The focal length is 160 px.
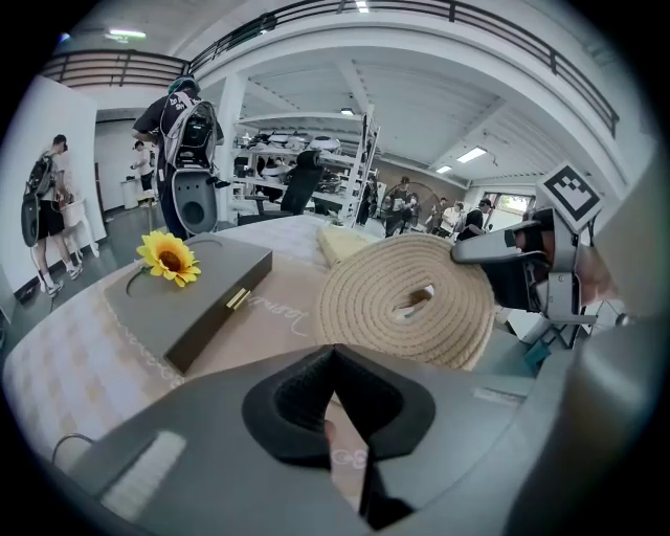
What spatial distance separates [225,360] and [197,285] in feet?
0.346

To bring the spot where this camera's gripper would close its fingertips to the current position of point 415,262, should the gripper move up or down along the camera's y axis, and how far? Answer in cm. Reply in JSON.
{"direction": "up", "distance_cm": 6.0}

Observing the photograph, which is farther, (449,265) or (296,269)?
(296,269)

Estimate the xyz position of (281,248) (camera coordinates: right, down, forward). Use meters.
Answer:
(-0.144, -0.050, 0.415)

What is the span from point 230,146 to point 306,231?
2439mm

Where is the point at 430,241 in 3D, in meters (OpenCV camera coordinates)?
(0.129, -0.034, 0.191)

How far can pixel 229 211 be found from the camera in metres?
2.271

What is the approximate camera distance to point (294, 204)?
132.6 cm

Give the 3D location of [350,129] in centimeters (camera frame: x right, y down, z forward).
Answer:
(18.9, -164.3, 152.9)

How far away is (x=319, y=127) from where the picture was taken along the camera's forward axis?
5.467 ft

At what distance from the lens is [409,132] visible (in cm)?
289.9

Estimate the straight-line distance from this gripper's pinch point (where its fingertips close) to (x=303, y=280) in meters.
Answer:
0.224

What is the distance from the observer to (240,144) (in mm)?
1657

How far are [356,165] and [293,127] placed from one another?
1384 mm

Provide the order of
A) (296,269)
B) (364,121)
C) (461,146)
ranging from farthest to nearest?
1. (461,146)
2. (364,121)
3. (296,269)

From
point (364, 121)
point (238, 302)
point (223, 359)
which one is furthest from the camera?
point (364, 121)

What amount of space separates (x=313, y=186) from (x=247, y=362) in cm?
129.7

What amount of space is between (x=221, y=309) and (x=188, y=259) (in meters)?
0.094

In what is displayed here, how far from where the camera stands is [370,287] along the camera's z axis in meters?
0.207

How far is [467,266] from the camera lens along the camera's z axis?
158mm

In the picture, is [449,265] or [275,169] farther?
[275,169]

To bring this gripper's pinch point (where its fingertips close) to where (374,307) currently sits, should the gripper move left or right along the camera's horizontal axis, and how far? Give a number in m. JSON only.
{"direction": "right", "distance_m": 0.044}

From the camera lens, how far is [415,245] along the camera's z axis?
0.658 ft

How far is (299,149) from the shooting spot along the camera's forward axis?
1.449 m

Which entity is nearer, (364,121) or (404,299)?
(404,299)

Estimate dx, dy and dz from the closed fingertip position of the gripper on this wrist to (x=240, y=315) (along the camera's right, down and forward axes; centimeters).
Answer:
(-14.9, 2.0, 10.2)

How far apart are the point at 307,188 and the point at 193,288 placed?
1275mm
